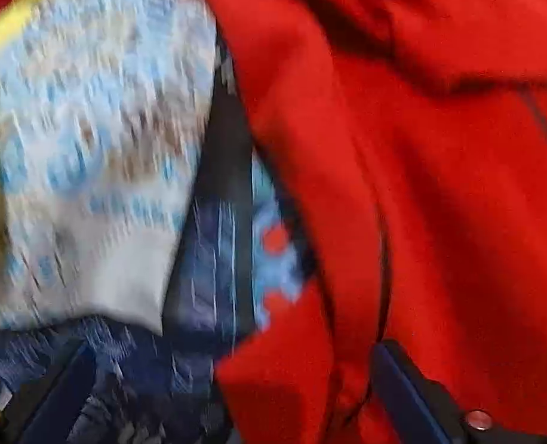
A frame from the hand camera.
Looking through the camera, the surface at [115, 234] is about 5.2 inches away.
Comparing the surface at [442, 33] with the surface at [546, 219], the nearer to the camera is the surface at [546, 219].
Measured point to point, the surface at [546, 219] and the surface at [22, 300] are 9.4 inches apart.
